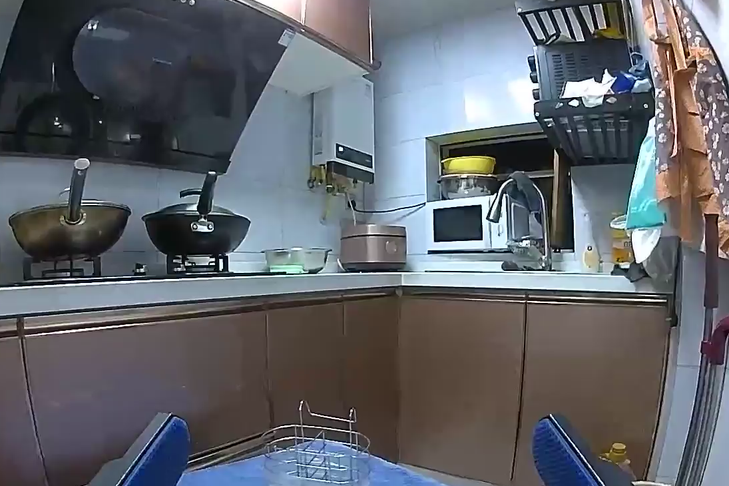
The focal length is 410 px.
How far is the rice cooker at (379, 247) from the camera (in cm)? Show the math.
True span ≈ 31.0 cm
Edges: (339, 247), (407, 247)
Apparent span = 407 − 339 = 68 px
Distance = focal length × true span / apparent span = 410 × 31.0 / 68 = 186.9 cm
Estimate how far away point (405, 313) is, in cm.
143.2
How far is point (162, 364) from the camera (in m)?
0.737
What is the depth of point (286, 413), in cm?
102.2
